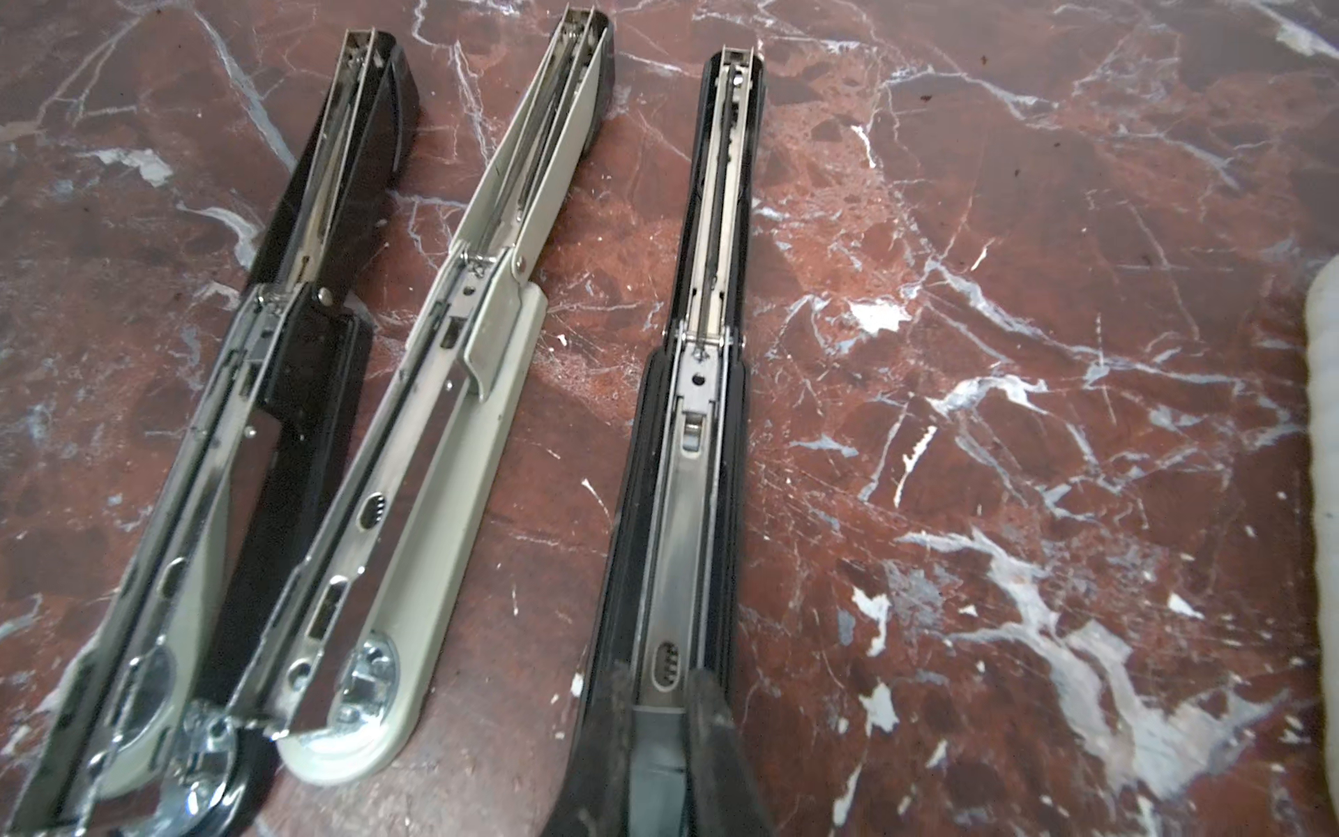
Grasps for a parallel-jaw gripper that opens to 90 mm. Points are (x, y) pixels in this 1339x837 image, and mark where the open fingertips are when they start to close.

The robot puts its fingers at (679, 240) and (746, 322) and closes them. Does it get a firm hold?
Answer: No

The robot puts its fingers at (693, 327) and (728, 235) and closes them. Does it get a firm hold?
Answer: No

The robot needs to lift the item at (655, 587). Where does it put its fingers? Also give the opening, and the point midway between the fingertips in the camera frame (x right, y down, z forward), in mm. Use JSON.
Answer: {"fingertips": [[643, 309], [769, 322]], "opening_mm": 46, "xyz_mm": [20, -36, 173]}

